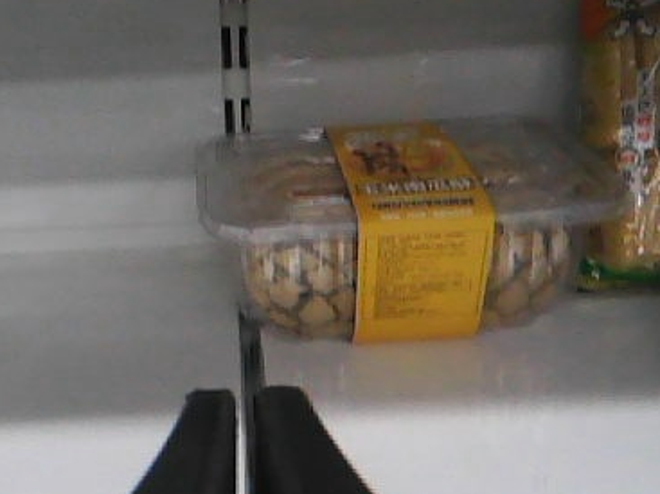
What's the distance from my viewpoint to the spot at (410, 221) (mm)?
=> about 482 millimeters
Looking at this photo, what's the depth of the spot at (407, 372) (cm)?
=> about 50.8 centimeters
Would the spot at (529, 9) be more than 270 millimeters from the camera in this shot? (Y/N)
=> Y
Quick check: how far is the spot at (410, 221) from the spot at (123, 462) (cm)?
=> about 19.5 centimeters
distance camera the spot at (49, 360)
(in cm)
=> about 52.4 centimeters
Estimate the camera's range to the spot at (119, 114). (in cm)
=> about 60.6 centimeters
